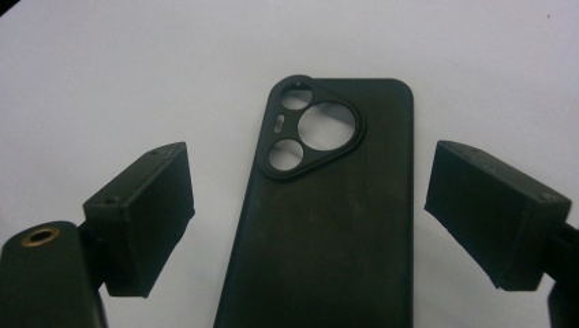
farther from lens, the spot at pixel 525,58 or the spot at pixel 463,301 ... spot at pixel 525,58
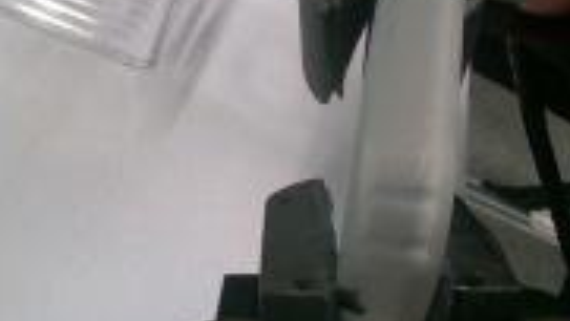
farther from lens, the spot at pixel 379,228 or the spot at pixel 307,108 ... spot at pixel 307,108
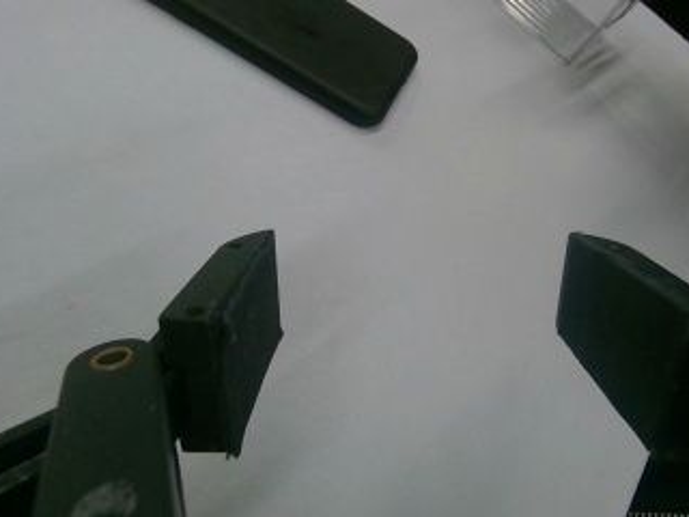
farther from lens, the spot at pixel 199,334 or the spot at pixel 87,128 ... spot at pixel 87,128
